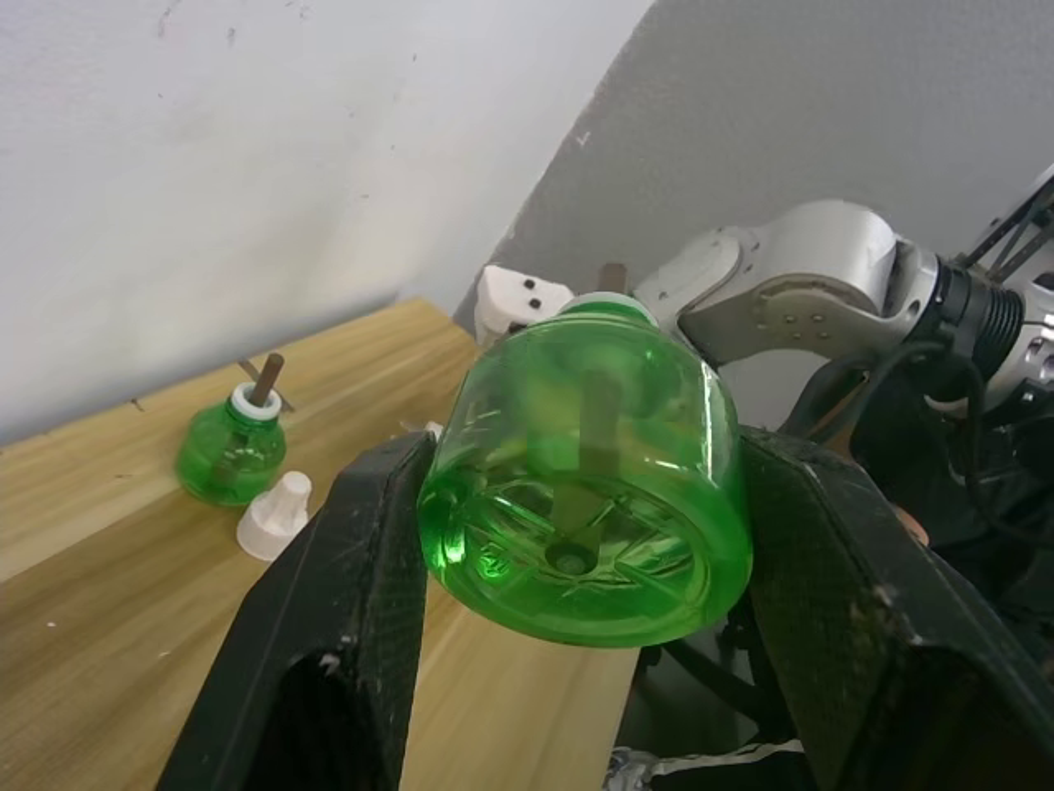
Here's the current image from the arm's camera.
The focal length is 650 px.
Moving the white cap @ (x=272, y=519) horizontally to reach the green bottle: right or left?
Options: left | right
right
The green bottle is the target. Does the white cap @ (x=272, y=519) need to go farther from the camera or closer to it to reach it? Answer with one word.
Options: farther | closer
closer
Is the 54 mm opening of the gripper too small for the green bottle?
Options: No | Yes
No
